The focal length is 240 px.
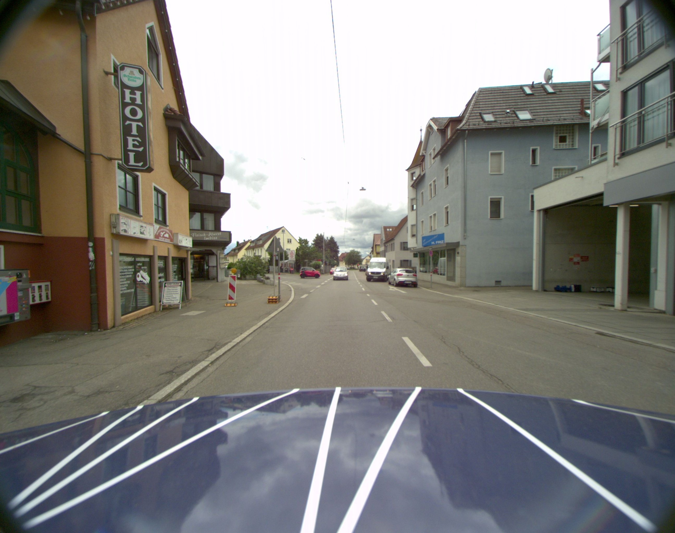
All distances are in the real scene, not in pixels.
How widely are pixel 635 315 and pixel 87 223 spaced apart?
52.9 ft

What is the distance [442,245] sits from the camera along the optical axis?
682 inches

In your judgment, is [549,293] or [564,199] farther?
[549,293]

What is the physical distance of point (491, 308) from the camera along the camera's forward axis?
957 centimetres

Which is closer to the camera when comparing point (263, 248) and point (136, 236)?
point (136, 236)

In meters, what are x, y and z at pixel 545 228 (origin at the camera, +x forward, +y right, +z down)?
(12.83, 11.21, -2.21)

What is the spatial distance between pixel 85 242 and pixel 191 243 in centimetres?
636

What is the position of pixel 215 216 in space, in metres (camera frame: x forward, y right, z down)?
(17.80, -9.24, -3.98)

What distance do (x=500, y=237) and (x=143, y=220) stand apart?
763 inches

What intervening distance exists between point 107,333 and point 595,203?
20.4 metres

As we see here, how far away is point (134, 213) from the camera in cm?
729

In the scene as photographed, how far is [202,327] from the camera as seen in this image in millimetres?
6723

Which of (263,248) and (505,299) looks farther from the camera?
(263,248)

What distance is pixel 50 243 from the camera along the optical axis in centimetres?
550

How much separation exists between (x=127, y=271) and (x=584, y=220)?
20660 mm

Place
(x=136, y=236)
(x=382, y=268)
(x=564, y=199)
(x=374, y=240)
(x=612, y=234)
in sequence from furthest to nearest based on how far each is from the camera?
(x=374, y=240) > (x=382, y=268) > (x=612, y=234) > (x=564, y=199) > (x=136, y=236)

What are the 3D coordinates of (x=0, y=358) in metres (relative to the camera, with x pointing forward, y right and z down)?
(4.49, -6.41, 1.69)

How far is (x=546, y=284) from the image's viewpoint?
43.1ft

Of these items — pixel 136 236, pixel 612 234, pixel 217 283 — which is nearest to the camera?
pixel 136 236

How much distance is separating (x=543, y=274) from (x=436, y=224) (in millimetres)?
10187

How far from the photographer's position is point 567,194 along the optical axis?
11292mm

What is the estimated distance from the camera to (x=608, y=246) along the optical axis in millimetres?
12911

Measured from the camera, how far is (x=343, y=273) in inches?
1093
